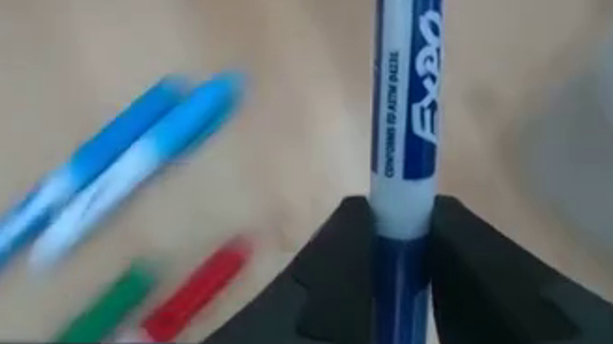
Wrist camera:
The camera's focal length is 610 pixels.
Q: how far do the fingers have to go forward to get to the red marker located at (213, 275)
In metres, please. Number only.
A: 0.080
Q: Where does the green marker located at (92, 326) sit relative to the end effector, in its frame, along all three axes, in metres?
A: left 0.091, then down 0.077, then forward 0.063
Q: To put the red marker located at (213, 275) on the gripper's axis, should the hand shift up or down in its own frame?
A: down
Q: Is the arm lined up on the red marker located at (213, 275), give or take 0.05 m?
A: No
